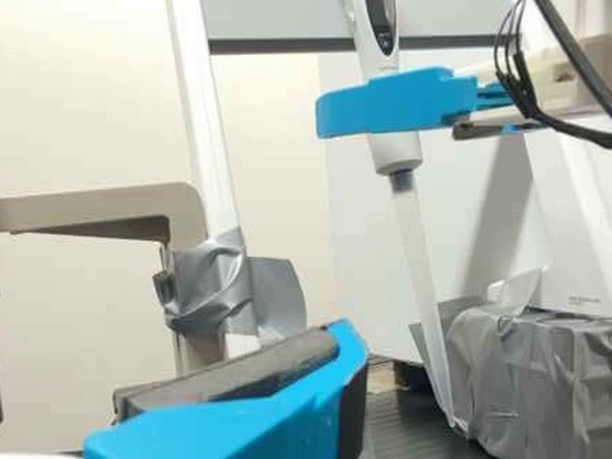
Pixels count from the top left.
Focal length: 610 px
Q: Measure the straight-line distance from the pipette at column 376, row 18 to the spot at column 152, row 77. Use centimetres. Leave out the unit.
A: 77.3
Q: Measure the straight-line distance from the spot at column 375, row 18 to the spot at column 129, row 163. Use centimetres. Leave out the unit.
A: 76.3
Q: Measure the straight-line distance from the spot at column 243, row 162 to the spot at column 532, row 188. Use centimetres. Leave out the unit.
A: 73.4
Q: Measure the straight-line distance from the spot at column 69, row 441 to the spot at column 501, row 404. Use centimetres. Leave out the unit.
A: 87.6
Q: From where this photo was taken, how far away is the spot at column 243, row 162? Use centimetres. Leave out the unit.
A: 119.9
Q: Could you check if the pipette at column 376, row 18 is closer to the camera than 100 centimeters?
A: Yes.
